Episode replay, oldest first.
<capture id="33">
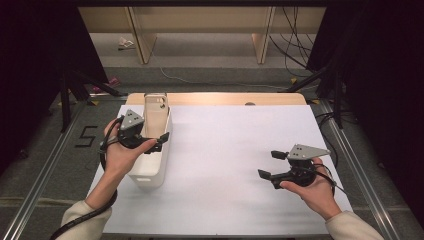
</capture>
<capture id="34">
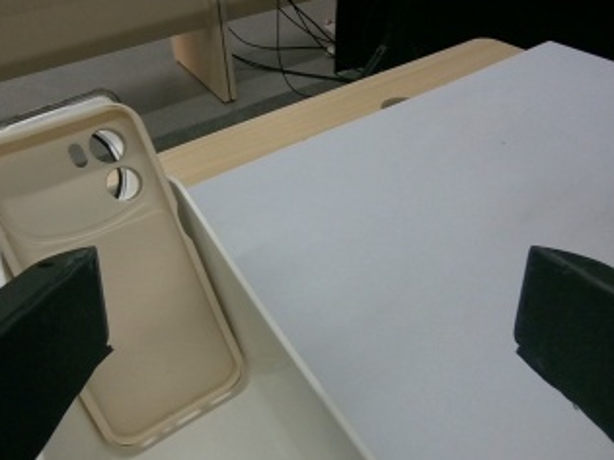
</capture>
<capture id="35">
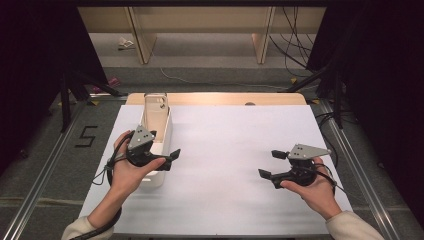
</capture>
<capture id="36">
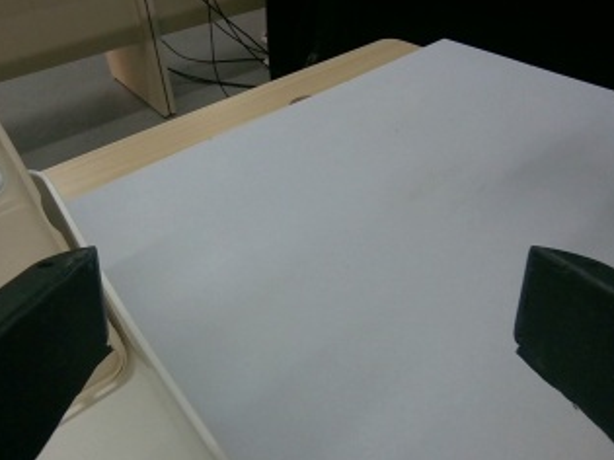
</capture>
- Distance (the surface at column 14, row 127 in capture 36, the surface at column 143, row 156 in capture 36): 172 cm
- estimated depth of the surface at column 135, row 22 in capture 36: 149 cm
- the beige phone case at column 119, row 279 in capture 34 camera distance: 22 cm
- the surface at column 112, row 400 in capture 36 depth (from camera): 23 cm
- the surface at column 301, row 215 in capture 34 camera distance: 35 cm
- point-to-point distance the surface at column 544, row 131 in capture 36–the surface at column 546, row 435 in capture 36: 32 cm
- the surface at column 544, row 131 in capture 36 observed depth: 44 cm
